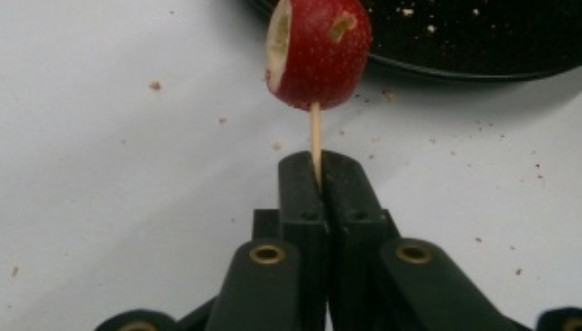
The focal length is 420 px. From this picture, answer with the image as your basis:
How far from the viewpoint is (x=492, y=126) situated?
178 millimetres

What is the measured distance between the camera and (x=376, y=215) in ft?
0.257

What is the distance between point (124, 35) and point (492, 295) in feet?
0.576

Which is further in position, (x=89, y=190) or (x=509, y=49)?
(x=509, y=49)

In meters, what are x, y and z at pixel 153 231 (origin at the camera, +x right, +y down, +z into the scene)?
(-0.044, 0.021, 0.133)

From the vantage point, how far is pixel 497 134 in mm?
176

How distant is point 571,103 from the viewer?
193 millimetres

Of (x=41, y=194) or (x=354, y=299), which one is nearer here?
(x=354, y=299)

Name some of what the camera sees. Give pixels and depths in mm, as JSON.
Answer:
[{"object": "thin wooden skewer", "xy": [314, 128], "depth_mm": 102}]

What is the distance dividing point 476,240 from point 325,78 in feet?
0.289

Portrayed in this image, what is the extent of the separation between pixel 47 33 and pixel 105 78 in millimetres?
39

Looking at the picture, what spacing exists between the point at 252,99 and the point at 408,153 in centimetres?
6.5

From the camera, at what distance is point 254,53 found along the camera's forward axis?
0.186 metres

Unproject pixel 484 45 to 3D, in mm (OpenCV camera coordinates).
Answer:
(84, -53, 186)

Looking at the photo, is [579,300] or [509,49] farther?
[509,49]

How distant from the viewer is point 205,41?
186 mm

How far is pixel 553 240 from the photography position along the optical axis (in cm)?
15.0

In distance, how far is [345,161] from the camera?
9.9cm
